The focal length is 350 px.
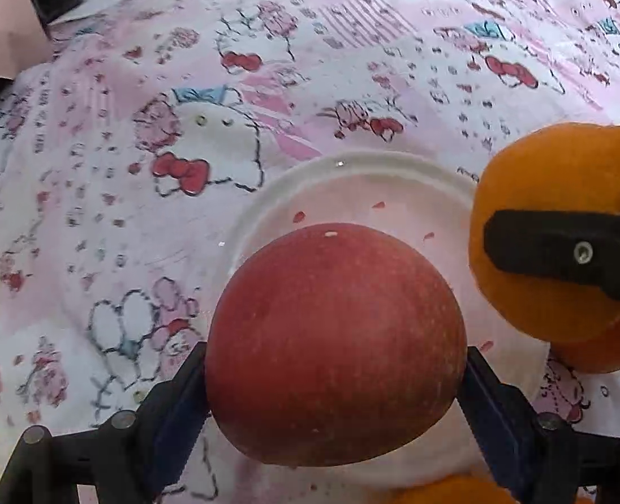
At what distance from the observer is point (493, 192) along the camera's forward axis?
0.10 m

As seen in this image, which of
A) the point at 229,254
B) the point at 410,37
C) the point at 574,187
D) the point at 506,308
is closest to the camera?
the point at 574,187

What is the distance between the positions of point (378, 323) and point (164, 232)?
0.19 metres

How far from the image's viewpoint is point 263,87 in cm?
29.1

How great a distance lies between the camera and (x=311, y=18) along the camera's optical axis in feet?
1.12

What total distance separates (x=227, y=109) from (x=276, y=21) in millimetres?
162

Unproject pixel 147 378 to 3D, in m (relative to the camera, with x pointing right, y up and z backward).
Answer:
(-0.099, -0.074, -0.183)

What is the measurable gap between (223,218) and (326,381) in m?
0.17

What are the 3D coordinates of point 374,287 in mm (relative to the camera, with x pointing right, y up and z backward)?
(17, -9, -88)

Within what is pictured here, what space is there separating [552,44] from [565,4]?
189 mm

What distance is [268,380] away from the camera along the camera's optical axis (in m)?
0.08

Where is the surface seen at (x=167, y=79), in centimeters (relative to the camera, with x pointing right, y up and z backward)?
(-14.6, 17.2, -29.8)

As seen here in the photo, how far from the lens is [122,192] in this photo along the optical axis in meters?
0.24

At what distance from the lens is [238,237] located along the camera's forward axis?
0.21m

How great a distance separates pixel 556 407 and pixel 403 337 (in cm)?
17.2

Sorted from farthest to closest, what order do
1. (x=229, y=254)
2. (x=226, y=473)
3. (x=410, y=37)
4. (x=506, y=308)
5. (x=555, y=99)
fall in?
1. (x=410, y=37)
2. (x=555, y=99)
3. (x=229, y=254)
4. (x=226, y=473)
5. (x=506, y=308)

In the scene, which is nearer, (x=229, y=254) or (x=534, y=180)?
(x=534, y=180)

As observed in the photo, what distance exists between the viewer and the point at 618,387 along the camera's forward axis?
15.9cm

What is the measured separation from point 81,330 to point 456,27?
466mm

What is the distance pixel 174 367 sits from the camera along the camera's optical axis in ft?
0.61

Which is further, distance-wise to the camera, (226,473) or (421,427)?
(226,473)

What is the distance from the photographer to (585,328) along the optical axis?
86mm

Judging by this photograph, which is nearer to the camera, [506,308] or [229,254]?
[506,308]
